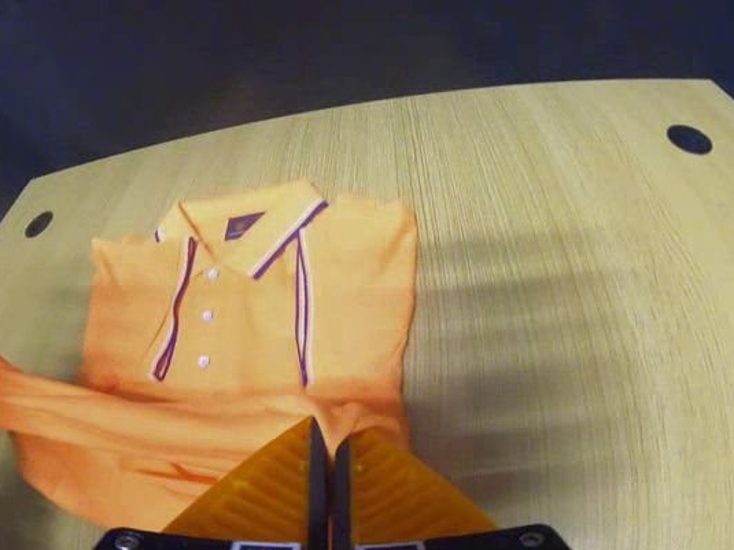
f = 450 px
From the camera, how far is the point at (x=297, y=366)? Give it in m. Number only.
0.285

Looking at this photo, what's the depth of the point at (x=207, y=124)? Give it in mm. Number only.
517

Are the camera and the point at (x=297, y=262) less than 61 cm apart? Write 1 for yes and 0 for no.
1

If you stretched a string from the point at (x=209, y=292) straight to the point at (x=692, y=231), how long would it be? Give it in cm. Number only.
39.9

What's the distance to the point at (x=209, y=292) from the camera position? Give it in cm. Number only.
33.8

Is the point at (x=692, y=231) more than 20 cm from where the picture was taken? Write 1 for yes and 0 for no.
1

